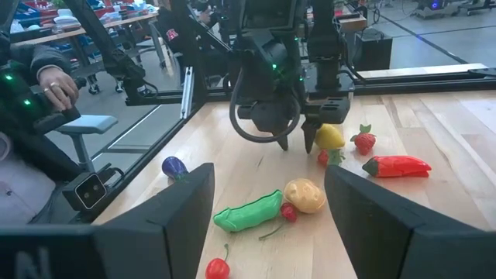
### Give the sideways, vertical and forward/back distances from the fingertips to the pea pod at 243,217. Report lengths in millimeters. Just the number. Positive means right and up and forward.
-15, -148, 163

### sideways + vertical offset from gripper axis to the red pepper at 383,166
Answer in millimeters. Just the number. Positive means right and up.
183, -107

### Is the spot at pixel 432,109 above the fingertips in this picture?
yes

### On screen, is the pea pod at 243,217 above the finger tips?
no

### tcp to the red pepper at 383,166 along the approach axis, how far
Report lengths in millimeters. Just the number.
223

